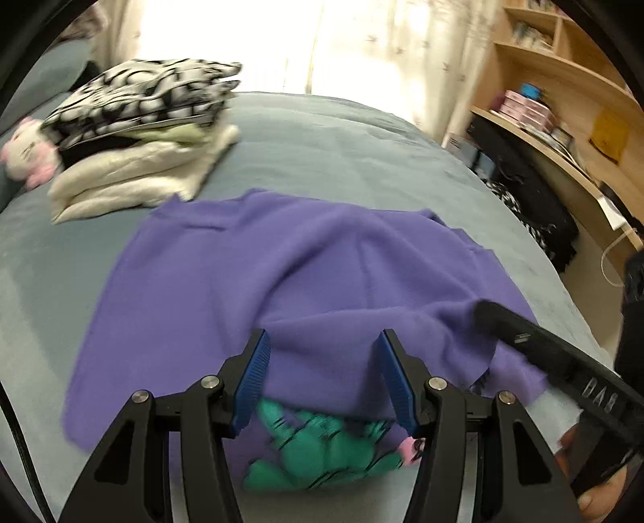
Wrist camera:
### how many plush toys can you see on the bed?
there's one plush toy.

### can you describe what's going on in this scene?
a purple garment with a green design on it is spread out on a bed with grey-blue bedding, and black gripper jaws with blue pads are in front of it. a stack of folded clothes and a pink and white plush toy sit toward the left. behind the bed there are pale curtains over a bright window and wooden shelves on the right.

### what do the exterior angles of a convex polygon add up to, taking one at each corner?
they add up to 360 degrees.

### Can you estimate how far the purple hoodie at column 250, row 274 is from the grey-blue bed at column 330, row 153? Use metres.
0.423 m.

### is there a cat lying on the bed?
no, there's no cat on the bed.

